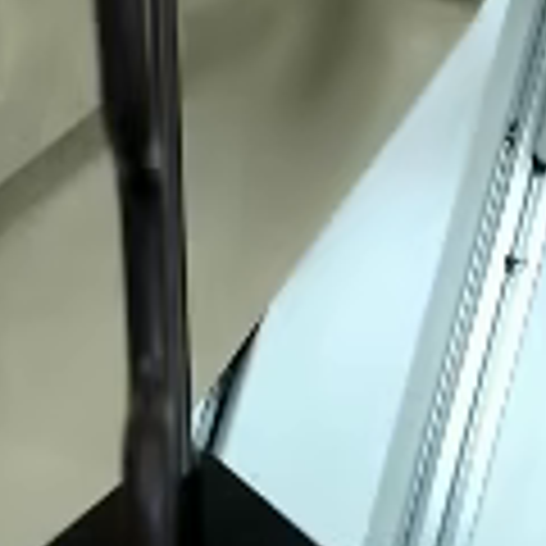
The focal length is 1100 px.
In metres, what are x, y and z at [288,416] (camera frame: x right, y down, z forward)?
(0.006, 0.052, 0.395)

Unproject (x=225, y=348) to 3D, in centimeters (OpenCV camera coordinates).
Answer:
(-1.7, 2.7, 38.7)

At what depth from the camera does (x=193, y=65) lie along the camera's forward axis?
0.403 m

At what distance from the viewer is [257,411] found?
1.284 ft

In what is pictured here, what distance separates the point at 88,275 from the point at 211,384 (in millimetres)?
58

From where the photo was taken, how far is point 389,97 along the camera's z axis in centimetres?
42.6

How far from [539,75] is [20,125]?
0.203 meters

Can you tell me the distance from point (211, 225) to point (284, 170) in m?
0.035

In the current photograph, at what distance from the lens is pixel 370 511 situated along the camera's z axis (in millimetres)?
399

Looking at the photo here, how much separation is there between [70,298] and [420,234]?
136 millimetres

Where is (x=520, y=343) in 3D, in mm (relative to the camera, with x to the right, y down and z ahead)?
(93, 27, 424)

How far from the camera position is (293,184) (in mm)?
409

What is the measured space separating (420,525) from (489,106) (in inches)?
6.45

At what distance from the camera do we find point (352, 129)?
0.420m

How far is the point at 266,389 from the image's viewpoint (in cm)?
39.4

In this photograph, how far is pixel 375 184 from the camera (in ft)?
1.380

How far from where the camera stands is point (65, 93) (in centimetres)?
36.2

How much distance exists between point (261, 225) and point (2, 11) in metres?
0.119
